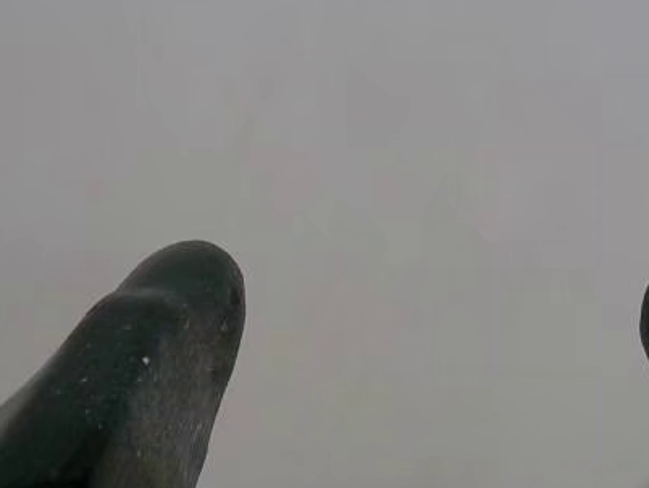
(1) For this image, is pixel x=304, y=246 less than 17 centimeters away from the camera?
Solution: Nope
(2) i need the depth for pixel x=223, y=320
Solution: 9.5 centimeters
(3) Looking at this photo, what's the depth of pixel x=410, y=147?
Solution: 22.8 centimeters
